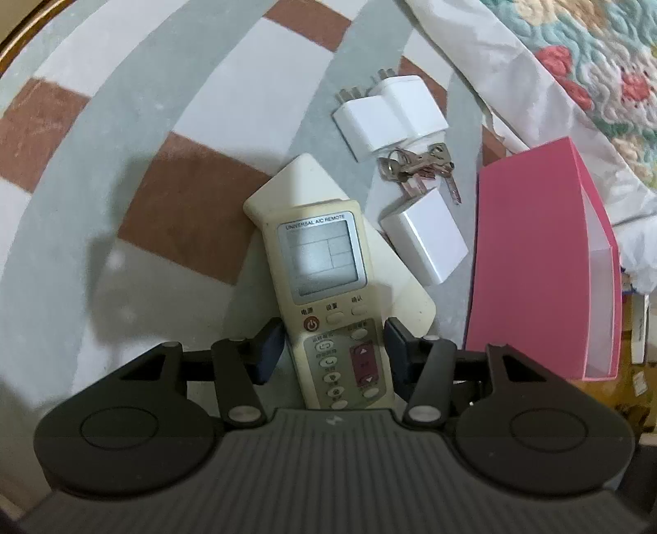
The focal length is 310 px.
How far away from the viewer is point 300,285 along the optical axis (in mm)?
140

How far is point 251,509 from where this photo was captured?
0.035 metres

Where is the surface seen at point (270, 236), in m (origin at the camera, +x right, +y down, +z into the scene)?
(-0.028, -0.008, 0.138)

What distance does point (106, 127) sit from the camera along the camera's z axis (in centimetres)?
13.1

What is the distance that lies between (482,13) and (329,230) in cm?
30.9

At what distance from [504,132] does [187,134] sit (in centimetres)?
35.8

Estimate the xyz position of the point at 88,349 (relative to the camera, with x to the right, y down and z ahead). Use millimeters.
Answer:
(-123, 48, 113)

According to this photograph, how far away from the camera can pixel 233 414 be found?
6.0 centimetres

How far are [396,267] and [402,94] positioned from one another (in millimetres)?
133

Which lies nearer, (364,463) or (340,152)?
(364,463)

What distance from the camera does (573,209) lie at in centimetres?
18.0

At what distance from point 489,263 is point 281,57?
0.792ft

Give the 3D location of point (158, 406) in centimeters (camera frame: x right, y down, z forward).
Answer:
(-4.1, 3.6, 5.7)

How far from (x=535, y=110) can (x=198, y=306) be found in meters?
0.409

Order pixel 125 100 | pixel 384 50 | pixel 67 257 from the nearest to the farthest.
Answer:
pixel 67 257, pixel 125 100, pixel 384 50

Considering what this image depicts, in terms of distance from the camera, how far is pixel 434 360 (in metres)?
0.087

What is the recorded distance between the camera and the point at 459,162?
0.278 m

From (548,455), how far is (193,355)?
4.09 inches

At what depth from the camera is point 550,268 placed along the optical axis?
0.617 feet

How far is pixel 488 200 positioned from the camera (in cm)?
26.5

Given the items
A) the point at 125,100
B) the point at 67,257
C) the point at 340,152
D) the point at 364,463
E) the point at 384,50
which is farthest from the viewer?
the point at 384,50

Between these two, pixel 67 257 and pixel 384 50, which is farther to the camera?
pixel 384 50

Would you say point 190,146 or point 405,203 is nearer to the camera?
point 190,146
